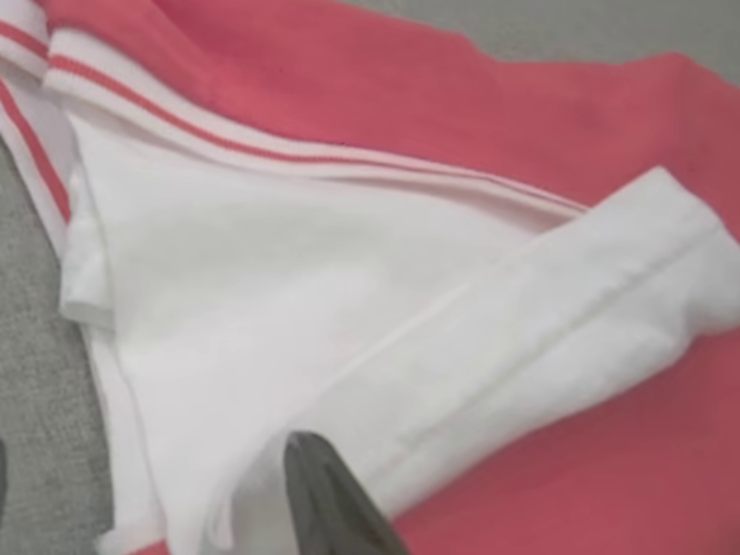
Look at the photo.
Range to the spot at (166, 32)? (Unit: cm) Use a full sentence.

Measured from the camera, the spot at (166, 32) is 16.6 cm away.

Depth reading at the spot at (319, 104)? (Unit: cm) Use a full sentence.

The image puts the spot at (319, 104) at a depth of 18.7 cm.

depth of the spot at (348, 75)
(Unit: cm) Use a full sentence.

The camera's distance to the spot at (348, 75) comes out to 19.8 cm.

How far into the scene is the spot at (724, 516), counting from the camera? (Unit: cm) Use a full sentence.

The distance between the lens and the spot at (724, 516) is 19.0 cm.

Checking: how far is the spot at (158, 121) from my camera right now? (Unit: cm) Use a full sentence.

The depth of the spot at (158, 121) is 15.4 cm.

